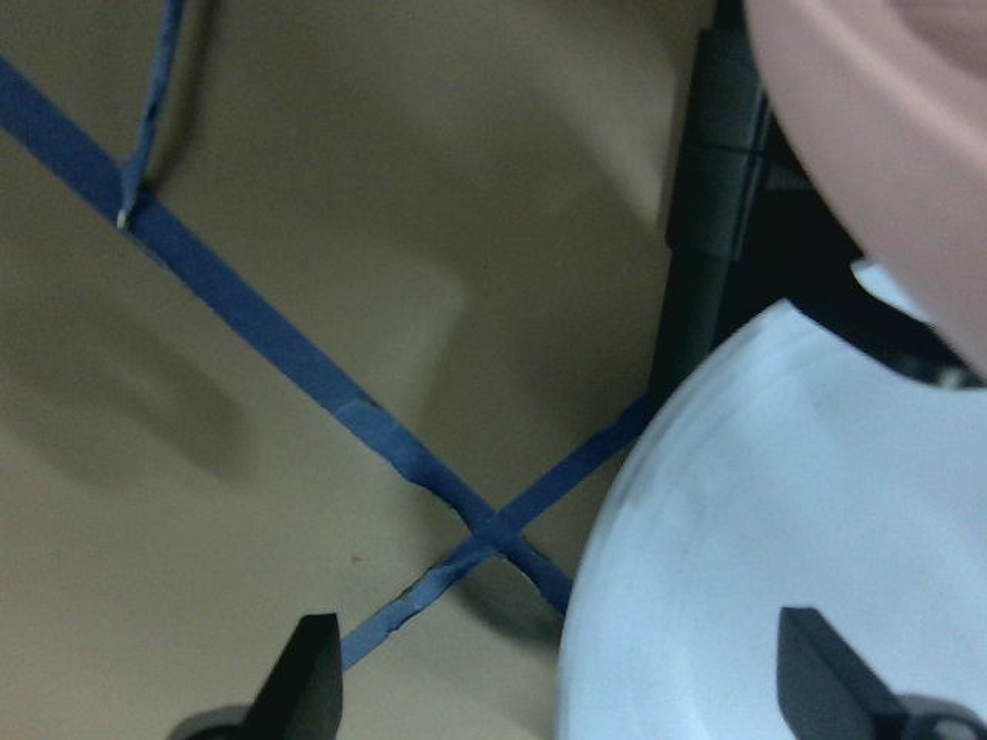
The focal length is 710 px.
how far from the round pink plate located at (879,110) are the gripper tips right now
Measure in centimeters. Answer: Looks like 12.5 cm.
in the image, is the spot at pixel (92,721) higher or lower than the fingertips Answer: The spot at pixel (92,721) is lower in the image.
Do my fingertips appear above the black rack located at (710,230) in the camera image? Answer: No.
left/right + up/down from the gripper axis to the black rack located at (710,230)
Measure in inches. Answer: Move 1.4 in right and 3.5 in up.
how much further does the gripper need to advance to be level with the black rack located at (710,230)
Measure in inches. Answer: 0.3 in from the fingertips.
